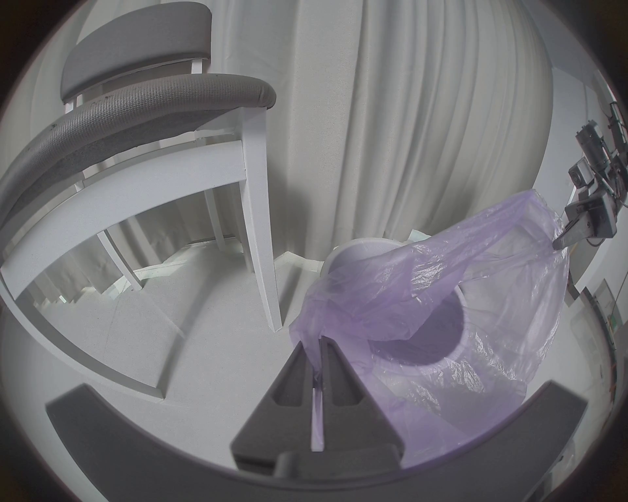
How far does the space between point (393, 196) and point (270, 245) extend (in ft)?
1.31

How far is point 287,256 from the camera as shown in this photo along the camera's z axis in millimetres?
583

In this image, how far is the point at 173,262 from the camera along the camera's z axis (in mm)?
503

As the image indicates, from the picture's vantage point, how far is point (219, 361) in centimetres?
31.2

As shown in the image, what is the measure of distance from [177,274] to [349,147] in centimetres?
66.3

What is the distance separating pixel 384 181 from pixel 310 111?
25.8 centimetres

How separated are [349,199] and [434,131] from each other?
0.39 m

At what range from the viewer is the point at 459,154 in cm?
49.6

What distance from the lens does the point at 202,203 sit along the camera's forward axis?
0.49m

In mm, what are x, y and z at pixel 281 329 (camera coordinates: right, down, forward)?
(-80, 192, 395)

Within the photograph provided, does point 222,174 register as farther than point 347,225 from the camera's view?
No

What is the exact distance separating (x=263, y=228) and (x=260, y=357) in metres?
0.30

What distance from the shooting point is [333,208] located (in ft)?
1.42

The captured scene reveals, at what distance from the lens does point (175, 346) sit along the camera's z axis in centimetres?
31.0

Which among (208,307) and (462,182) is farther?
(462,182)

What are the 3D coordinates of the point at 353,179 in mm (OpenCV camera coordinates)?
(116, -212, 463)

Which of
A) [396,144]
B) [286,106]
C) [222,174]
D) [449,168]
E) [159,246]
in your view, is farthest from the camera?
[449,168]

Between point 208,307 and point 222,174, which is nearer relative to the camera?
point 222,174

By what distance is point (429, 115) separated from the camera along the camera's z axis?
0.33 metres

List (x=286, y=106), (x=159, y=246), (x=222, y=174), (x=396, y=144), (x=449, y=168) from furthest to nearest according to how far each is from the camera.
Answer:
1. (x=449, y=168)
2. (x=159, y=246)
3. (x=396, y=144)
4. (x=286, y=106)
5. (x=222, y=174)

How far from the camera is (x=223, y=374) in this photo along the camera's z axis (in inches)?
11.48

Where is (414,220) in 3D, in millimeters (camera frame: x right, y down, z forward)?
(420, -133, 641)

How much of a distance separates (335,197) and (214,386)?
0.52 metres
